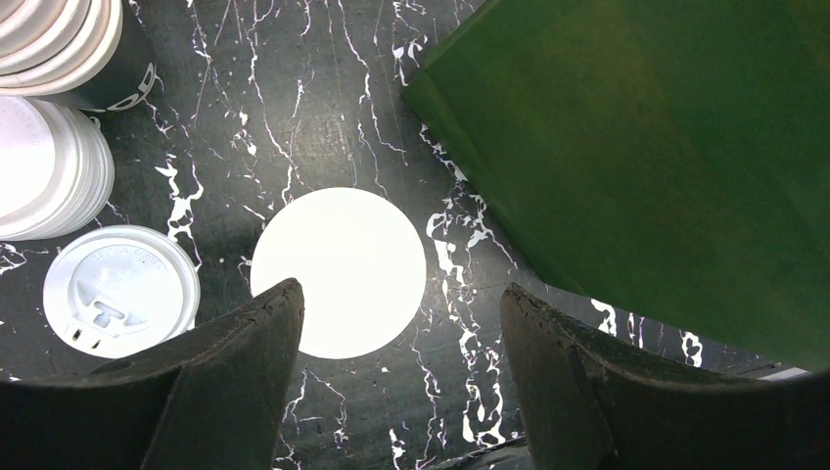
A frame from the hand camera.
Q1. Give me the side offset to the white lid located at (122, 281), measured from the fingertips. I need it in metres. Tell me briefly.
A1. For the white lid located at (122, 281): 0.182 m left.

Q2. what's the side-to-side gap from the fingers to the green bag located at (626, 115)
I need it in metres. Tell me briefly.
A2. Close to 0.081 m right.

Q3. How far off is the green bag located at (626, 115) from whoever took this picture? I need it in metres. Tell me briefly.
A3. Looks like 0.150 m.

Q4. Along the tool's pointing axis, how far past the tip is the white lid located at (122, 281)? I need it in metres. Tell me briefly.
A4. Roughly 0.071 m.

